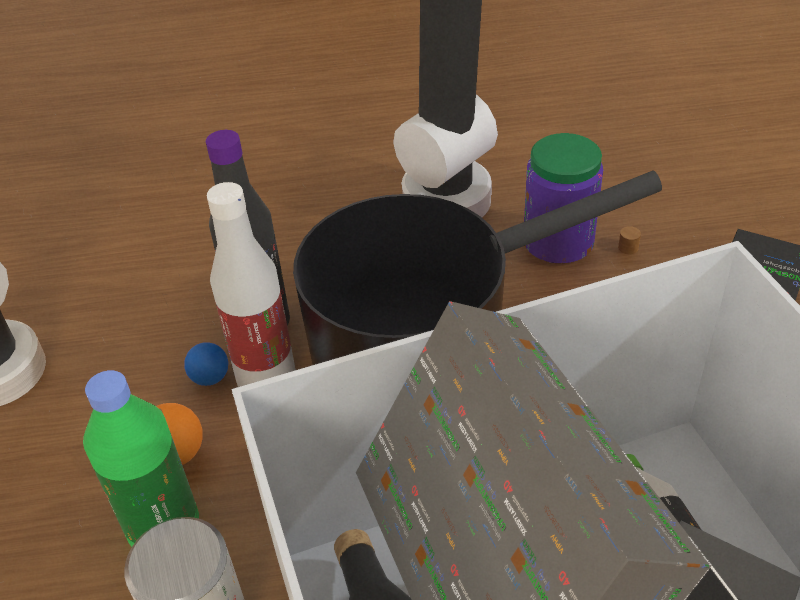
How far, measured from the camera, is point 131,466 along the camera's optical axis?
722 millimetres

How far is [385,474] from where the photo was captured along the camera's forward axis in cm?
65.6

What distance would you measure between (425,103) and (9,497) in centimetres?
56.5

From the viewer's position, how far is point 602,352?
760 millimetres

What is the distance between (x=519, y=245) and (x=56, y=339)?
495 mm

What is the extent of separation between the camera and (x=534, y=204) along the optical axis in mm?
1001

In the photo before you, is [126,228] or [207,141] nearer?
[207,141]

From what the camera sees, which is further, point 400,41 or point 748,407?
point 400,41

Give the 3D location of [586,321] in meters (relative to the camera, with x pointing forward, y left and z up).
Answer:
(0.726, -0.143, -0.016)

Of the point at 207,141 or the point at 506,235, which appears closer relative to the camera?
the point at 207,141

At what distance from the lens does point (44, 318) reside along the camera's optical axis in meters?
1.024

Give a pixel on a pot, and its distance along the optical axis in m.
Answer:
(417,263), 1.020 m

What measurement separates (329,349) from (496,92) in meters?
0.574

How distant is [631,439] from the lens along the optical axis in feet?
2.836

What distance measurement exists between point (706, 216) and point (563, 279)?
0.657ft

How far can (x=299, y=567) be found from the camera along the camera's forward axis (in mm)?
792

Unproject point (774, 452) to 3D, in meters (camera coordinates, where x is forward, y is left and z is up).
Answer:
(0.754, -0.298, -0.121)

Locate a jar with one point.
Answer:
(558,185)

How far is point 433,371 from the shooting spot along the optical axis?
631 mm
